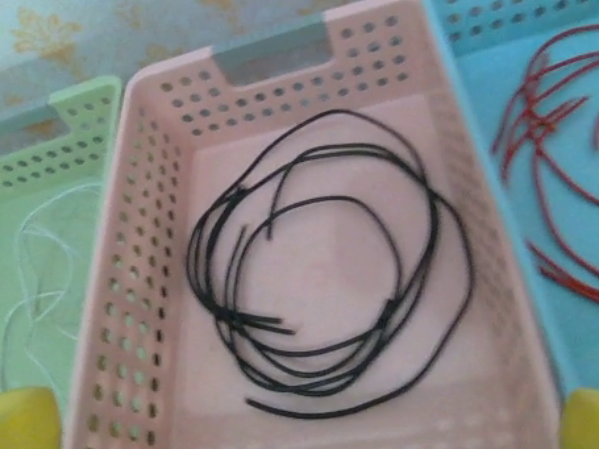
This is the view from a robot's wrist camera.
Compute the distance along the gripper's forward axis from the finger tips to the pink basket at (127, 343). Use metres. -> 0.16
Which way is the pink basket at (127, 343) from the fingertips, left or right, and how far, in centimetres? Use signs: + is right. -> -10
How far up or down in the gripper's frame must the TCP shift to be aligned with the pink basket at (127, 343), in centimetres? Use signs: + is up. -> -12
